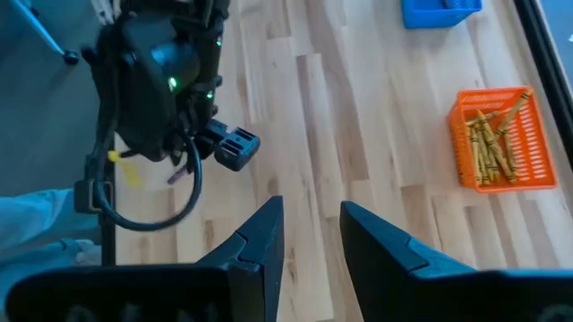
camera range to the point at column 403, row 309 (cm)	6.1
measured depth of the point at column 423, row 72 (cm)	49.4
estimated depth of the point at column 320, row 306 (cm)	42.1
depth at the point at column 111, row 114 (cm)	24.4
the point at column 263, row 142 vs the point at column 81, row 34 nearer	point at column 263, row 142
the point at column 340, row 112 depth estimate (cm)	48.2
